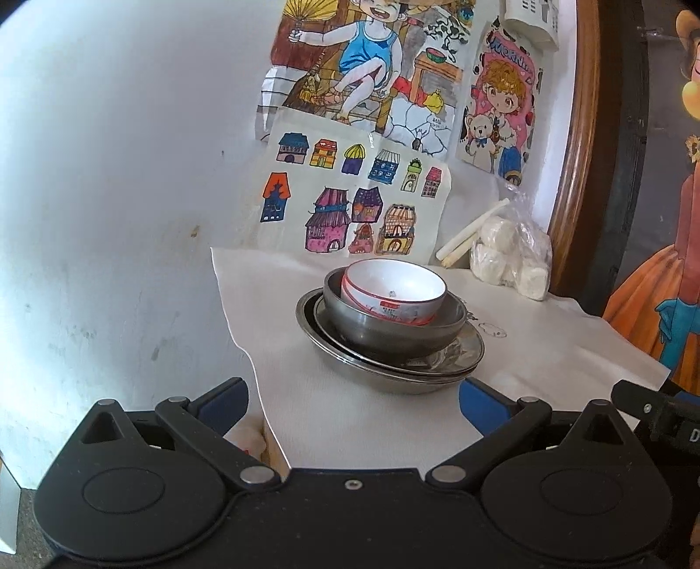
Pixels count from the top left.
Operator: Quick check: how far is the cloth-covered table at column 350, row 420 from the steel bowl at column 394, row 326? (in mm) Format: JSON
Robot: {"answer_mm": 73}
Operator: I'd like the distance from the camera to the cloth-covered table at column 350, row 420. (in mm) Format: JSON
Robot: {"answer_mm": 204}
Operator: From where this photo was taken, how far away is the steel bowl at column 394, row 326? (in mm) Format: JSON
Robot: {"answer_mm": 233}
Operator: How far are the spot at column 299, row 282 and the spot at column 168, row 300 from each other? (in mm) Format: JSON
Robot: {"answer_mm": 226}
